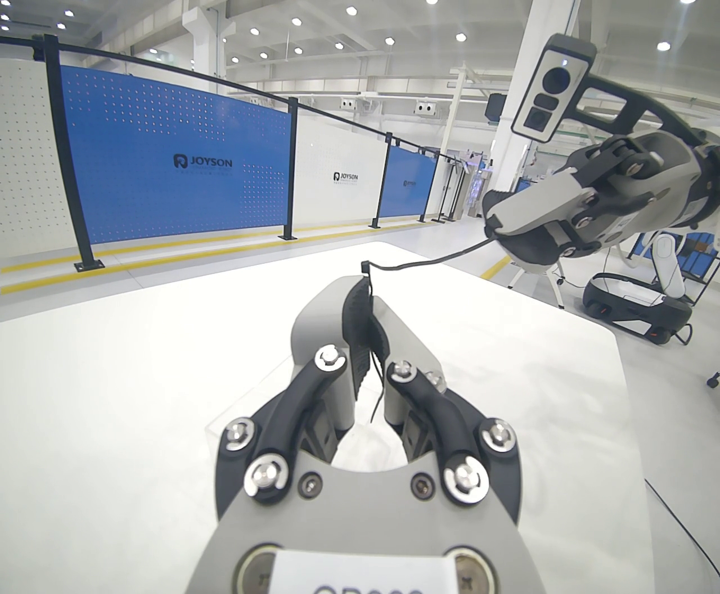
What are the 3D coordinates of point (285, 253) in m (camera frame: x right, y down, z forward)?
(-0.713, -0.394, 2.392)

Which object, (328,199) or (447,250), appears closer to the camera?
(328,199)

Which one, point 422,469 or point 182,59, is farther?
point 182,59

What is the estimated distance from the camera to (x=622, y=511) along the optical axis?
0.196 m

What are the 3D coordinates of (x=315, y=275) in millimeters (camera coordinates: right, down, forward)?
(-95, -43, 518)

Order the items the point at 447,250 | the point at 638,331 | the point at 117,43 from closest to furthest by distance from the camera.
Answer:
the point at 638,331, the point at 447,250, the point at 117,43

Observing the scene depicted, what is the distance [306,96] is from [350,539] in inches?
252.93

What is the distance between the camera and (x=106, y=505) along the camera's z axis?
150 mm

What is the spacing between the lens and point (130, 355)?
262 mm

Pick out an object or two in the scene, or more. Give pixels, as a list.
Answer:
- zip tie [428, 261]

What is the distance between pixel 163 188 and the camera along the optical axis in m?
1.712

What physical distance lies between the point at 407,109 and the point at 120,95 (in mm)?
4851

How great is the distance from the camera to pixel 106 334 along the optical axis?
0.281 m

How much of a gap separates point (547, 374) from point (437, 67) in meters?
6.141

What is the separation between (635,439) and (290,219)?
2714 mm

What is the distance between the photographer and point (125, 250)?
176.5cm

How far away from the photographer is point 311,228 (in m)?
3.086

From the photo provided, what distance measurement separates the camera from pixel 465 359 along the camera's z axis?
1.169 feet
